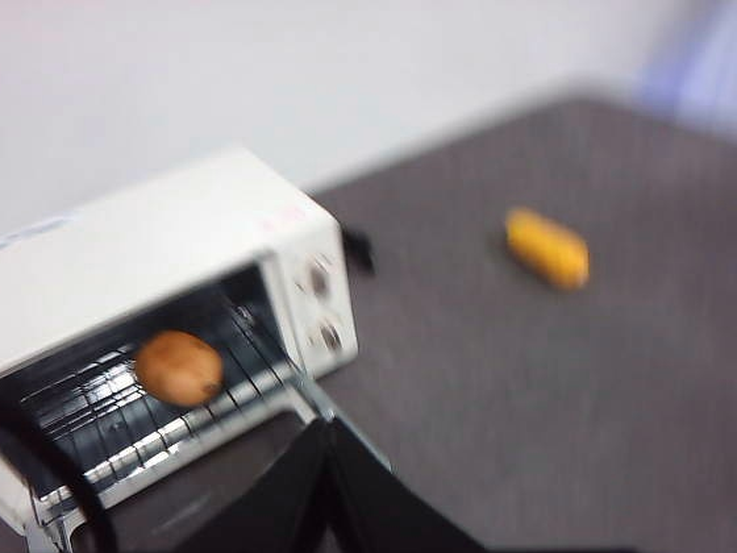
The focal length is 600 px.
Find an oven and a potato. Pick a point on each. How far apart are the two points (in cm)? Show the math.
Oven: pixel (157, 262), depth ≈ 50.9 cm
Potato: pixel (179, 369), depth ≈ 51.9 cm
Gap across the image ≈ 9.3 cm
Depth gap = 51.9 - 50.9 = 1.0 cm
Straight-line distance = √(gap across the image² + depth gap²) = √(9.3² + 1.0²) = 9.4 cm
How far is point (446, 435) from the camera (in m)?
0.572
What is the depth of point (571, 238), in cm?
76.0
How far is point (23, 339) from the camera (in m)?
0.464
